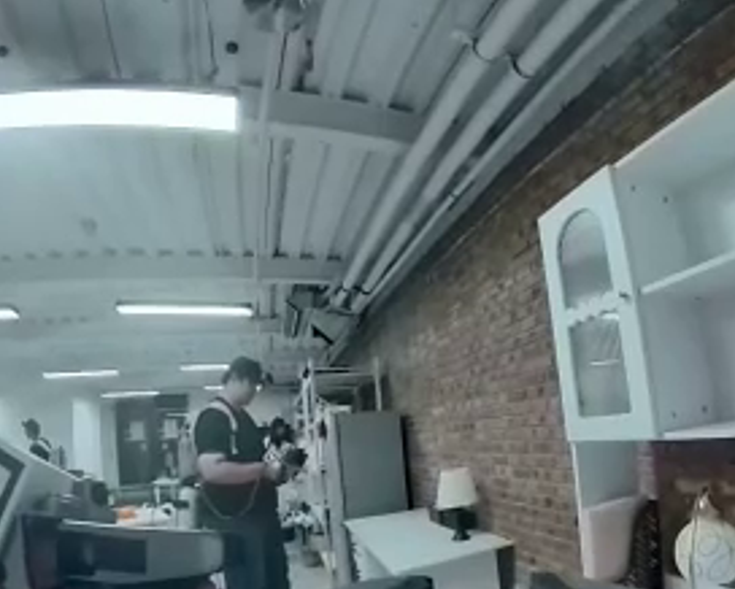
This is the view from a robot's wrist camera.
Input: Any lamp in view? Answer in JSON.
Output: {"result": true}
